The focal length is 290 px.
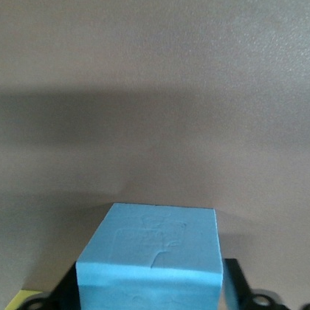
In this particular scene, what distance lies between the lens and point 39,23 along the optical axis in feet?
0.502

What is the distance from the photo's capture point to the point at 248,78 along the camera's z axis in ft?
0.476

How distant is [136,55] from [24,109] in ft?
0.231

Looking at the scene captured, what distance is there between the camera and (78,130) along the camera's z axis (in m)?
0.163

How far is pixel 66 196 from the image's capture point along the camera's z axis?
174mm

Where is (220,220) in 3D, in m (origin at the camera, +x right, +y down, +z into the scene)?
(0.039, 0.039, 0.167)

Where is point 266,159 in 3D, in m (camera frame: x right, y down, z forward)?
(0.062, 0.003, 0.154)

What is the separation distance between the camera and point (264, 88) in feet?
0.476

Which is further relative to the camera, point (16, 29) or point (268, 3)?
point (16, 29)

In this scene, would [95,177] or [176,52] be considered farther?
[95,177]

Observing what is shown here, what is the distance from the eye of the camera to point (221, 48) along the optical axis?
14.3cm

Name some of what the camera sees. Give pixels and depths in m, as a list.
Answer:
- blue block [152, 278]: 0.114 m

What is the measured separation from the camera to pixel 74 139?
6.49 inches

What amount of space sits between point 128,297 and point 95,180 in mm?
72

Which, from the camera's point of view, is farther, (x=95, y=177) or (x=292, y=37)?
(x=95, y=177)

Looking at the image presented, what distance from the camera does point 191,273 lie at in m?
0.111

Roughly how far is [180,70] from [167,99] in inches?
0.65

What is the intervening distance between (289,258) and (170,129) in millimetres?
108
